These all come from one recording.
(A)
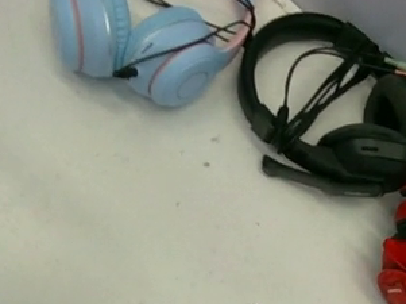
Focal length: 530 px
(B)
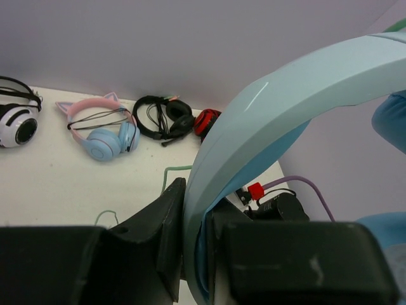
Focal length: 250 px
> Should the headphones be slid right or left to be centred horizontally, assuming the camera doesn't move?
Right.
